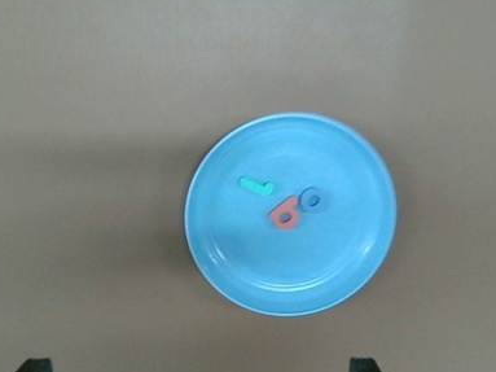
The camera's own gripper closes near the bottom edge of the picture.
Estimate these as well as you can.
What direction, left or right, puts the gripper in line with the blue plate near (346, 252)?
right

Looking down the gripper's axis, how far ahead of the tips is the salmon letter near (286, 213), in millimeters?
around 326 mm

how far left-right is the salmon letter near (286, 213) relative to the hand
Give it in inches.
right: 2.4 in

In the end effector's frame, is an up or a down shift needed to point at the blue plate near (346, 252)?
down

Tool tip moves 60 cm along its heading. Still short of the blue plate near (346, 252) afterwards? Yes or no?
no

